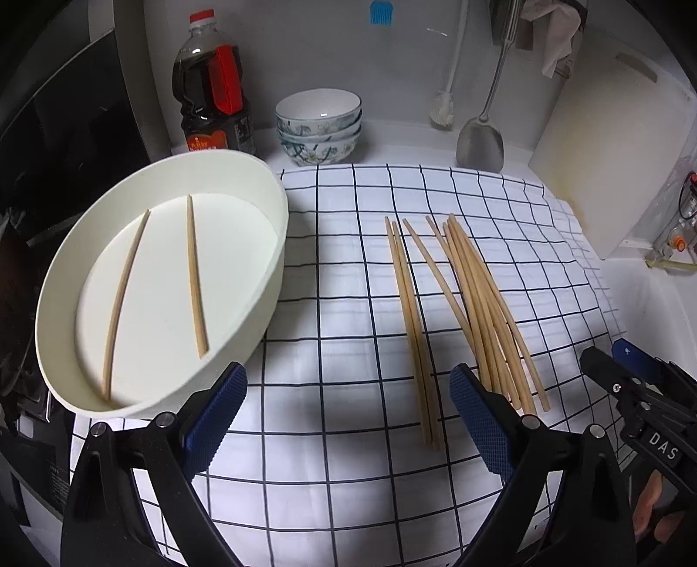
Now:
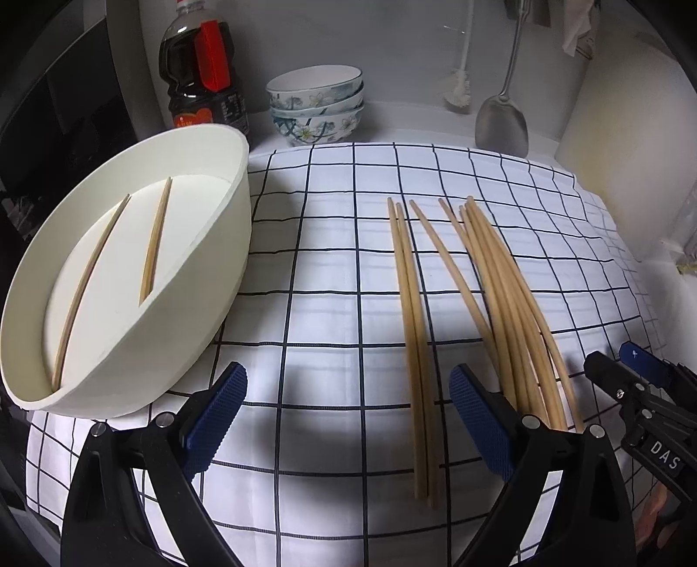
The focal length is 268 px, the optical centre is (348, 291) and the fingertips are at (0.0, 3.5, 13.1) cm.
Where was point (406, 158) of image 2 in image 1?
[398, 180]
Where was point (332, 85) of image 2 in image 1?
[337, 116]
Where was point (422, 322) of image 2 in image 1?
[417, 317]
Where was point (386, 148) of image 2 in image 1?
[381, 170]
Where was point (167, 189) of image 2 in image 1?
[190, 206]
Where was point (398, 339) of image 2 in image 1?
[401, 330]
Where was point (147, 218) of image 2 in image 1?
[177, 233]
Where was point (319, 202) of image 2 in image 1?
[329, 221]
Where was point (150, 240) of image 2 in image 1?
[186, 255]
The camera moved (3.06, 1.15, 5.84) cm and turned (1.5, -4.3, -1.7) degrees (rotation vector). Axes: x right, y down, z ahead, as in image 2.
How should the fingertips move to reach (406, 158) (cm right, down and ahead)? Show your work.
Same point in image 1: (398, 180)
Lens distortion: too large to triangulate
Estimated depth ≈ 26.6 cm
Right of the camera ≈ 6.4 cm
Down from the camera ≈ -14.7 cm
From the fingertips = (right, down, depth) - fingertips = (6.4, -14.7, 26.6) - (0.0, 3.5, 13.1) = (6.4, -18.2, 13.5) cm
Between the fingers? no
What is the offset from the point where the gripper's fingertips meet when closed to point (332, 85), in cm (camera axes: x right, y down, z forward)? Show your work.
Same point in image 1: (337, 116)
Lens distortion: too large to triangulate
Estimated depth ≈ 21.4 cm
Right of the camera ≈ -1.6 cm
Down from the camera ≈ -21.1 cm
From the fingertips = (right, down, depth) - fingertips = (-1.6, -21.1, 21.4) - (0.0, 3.5, 13.1) = (-1.6, -24.6, 8.3) cm
Between the fingers? no
